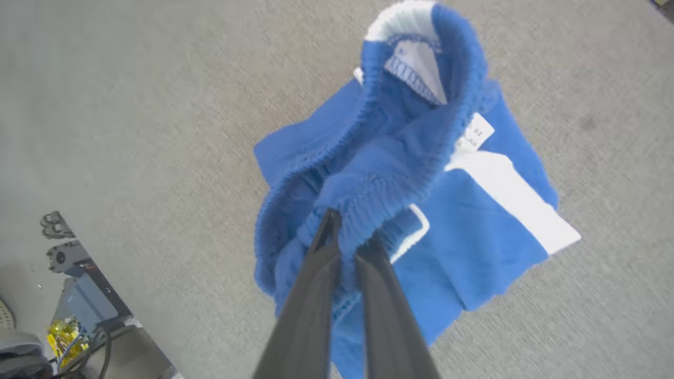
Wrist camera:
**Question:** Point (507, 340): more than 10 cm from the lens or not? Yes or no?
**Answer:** yes

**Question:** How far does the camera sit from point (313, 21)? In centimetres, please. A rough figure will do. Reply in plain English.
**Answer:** Point (313, 21) lies at roughly 19 cm from the camera.

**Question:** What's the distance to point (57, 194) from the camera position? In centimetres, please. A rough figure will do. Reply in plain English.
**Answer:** Point (57, 194) appears at a camera distance of 25 cm.

